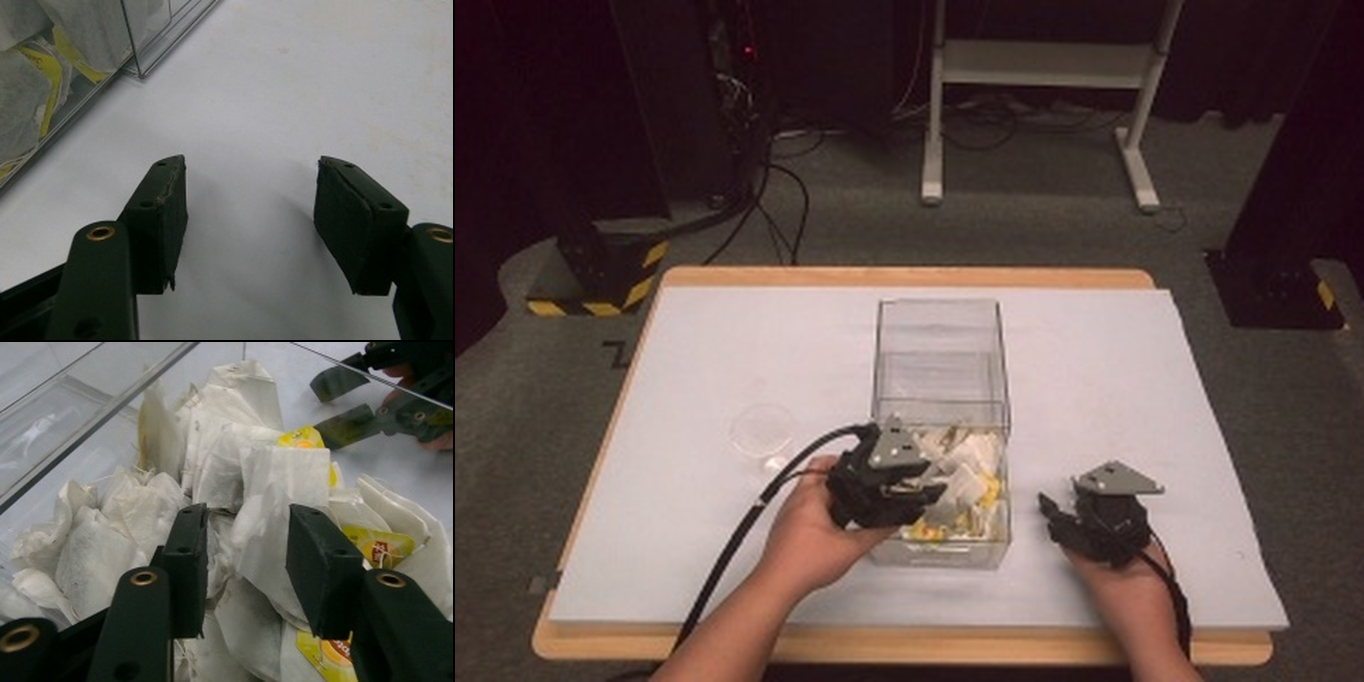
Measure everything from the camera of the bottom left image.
Prompt: What is the distance between the camera and the point at column 270, row 622?
a) 30 millimetres b) 74 millimetres c) 117 millimetres d) 47 millimetres
Response: c

Prompt: In this image, is the tea bag at column 272, row 505 over 280 millimetres away from the camera?
a) No b) Yes
Response: a

Prompt: how far is the tea bag at column 272, row 505 from the point at column 411, row 474 in real life
a) 41 millimetres b) 150 millimetres c) 78 millimetres d) 287 millimetres
Response: b

Prompt: Distance of the point at column 112, row 589 from the lens?
a) 116 millimetres b) 82 millimetres
Response: a

